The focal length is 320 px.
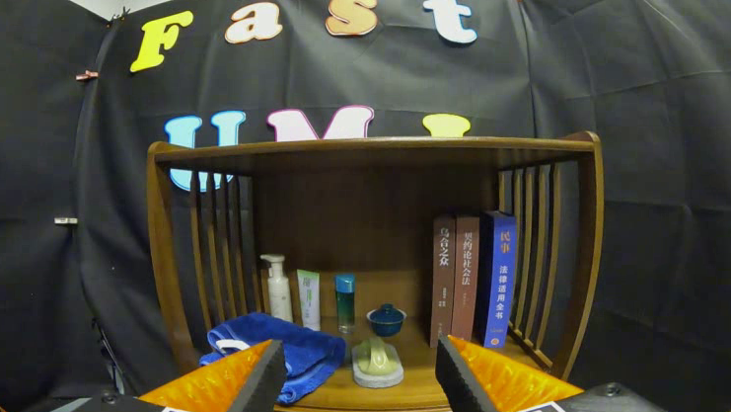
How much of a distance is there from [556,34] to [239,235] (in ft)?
4.823

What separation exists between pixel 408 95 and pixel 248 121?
0.584 meters

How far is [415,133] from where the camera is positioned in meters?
1.084

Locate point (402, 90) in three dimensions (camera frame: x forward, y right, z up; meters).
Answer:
(1.094, 0.133, 0.478)

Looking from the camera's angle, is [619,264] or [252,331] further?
[619,264]

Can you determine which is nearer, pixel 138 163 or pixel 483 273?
pixel 483 273

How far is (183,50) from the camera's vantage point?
105.5cm

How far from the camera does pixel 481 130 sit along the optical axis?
1.096m

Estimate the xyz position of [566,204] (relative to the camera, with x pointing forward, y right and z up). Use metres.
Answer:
(0.938, 0.677, 0.010)

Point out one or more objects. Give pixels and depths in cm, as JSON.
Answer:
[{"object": "worktop", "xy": [413, 387], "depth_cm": 39.6}, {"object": "round grey dish", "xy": [377, 365], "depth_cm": 41.2}, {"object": "crumpled blue towel", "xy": [295, 350], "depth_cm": 41.9}, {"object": "white pump bottle", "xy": [277, 288], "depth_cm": 60.3}, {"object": "teal bottle", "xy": [345, 302], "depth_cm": 60.5}, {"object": "small blue bowl", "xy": [386, 319], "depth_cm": 57.2}]

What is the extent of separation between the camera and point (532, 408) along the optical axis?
0.213 feet

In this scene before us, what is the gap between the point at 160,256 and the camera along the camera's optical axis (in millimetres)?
342

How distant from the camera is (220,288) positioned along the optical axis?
1.628ft

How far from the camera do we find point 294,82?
108.1 cm

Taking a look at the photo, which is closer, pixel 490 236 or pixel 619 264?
pixel 490 236

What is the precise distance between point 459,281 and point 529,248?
0.475 ft

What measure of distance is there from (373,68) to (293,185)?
69.1 cm

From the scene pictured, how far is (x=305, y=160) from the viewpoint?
0.443 m
